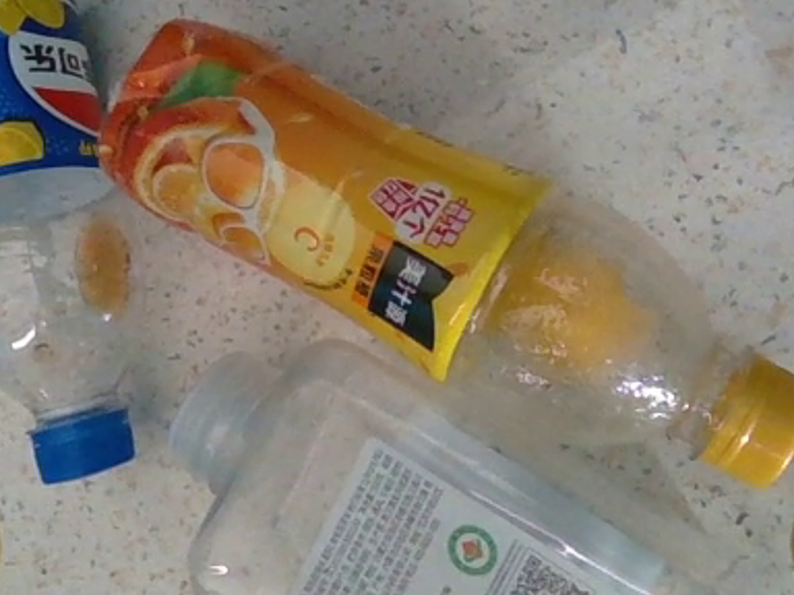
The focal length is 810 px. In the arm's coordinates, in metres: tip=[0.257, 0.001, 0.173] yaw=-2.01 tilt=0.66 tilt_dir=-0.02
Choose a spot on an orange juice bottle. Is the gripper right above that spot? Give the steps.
Orange juice bottle: at (530, 300)
Going straight down, the gripper lands at: (529, 407)
Gap right in the picture ≈ 0.002 m
Gap up in the picture ≈ 0.026 m
Picture right, in the arm's axes = (cos(yaw), sin(yaw)) = (cos(-2.01), sin(-2.01)) = (-0.425, -0.905)
Picture up, in the arm's axes = (-sin(yaw), cos(yaw)) = (0.905, -0.425)
Move = gap right × picture right + gap up × picture up = 0.002 × (-0.425, -0.905) + 0.026 × (0.905, -0.425) = (0.023, -0.013) m
Goal = tip + move = (0.257, 0.001) + (0.023, -0.013) = (0.280, -0.012) m
Distance to move = √(0.023² + (-0.013)²) = 0.026 m
Lined up (within 0.02 m)? 0.026 ≥ 0.02, so no
